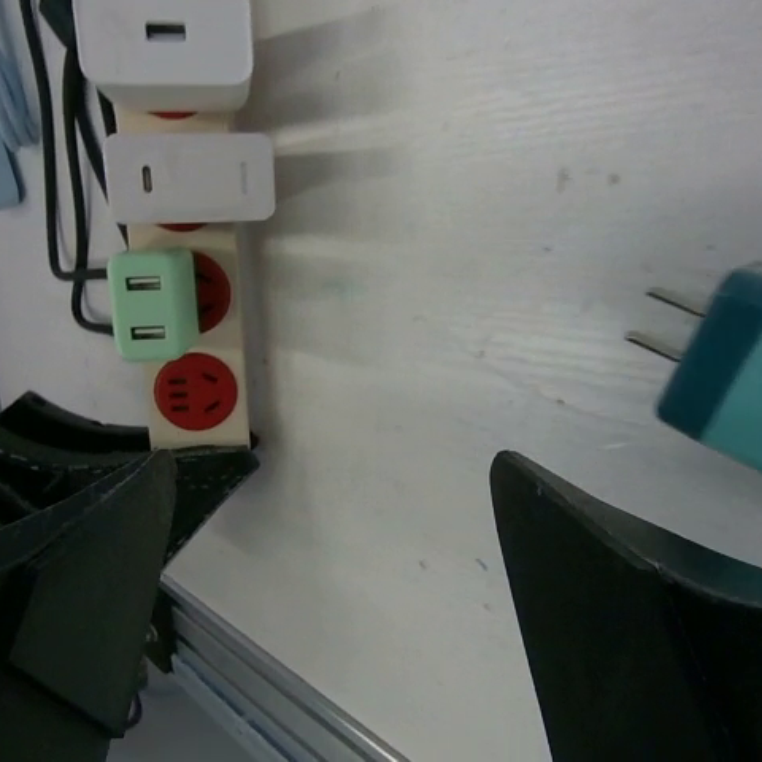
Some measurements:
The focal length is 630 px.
Q1. is the robot hand on the right or left of the teal plug in this shot?
A1. Left.

Q2. Which horizontal side of the green adapter does the robot's hand occupy in the photo?
A2. Right.

Q3. is the green adapter farther from the camera than the teal plug or closer? one word please
A3. Farther.

